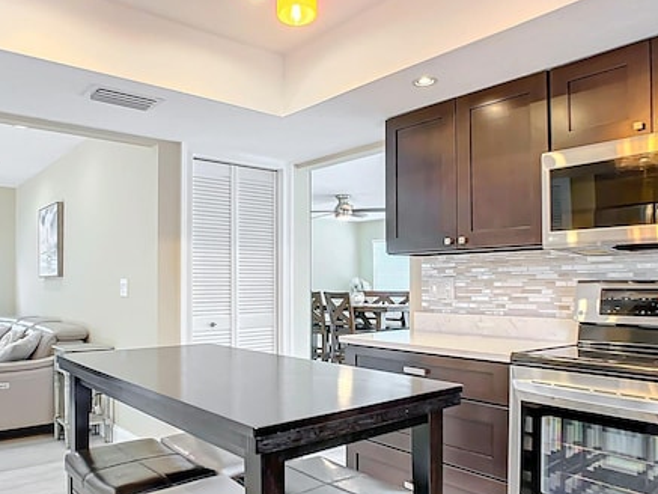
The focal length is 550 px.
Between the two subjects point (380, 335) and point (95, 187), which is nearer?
point (380, 335)

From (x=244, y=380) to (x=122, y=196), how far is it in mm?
3195

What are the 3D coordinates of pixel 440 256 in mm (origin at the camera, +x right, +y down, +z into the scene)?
(659, 63, 3384)

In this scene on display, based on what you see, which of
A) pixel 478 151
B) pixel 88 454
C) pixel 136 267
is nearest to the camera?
pixel 88 454

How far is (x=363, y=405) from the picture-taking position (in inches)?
46.9

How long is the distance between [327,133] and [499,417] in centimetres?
207

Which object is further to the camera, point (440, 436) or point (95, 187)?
point (95, 187)

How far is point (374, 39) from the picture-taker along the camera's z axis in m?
2.67

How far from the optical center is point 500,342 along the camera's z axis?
110 inches

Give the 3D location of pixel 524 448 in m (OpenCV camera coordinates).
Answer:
(0.76, 0.79, 2.19)

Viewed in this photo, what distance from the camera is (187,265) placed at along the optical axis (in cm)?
389

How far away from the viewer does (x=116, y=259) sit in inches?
167

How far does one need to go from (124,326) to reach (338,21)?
2.69 m

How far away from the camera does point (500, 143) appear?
2.74m

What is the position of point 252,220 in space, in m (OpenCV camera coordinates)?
(-0.63, -0.21, 4.42)

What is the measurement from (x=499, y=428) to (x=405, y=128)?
1672 mm

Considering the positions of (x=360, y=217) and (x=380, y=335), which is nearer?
(x=380, y=335)

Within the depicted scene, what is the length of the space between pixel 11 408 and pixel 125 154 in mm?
2135

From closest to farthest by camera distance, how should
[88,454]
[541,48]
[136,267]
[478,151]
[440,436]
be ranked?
1. [440,436]
2. [88,454]
3. [541,48]
4. [478,151]
5. [136,267]

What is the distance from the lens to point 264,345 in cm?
448

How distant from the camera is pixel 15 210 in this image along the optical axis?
6.78m

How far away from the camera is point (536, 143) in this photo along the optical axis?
2597 mm

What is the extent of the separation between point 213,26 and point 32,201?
14.9ft
